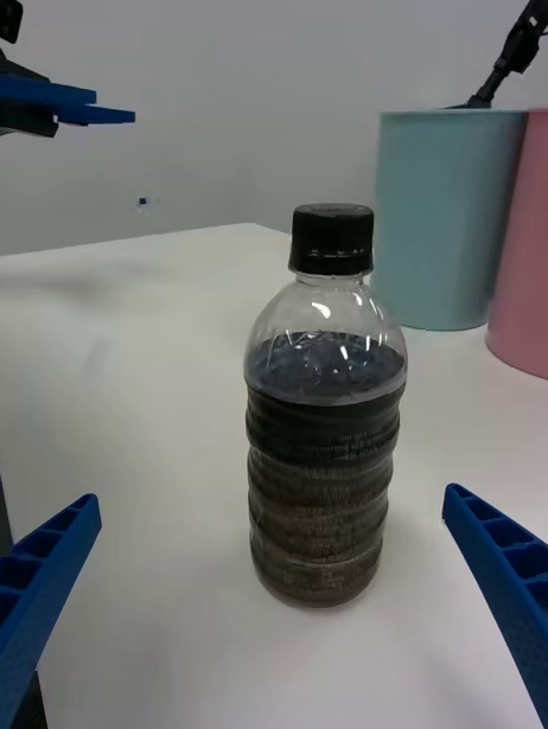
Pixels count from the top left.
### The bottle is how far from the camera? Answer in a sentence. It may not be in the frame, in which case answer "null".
It's roughly 17.3 centimeters from the lens.

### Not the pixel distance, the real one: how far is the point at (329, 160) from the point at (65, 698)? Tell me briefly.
Straight line: 185.6 centimeters.

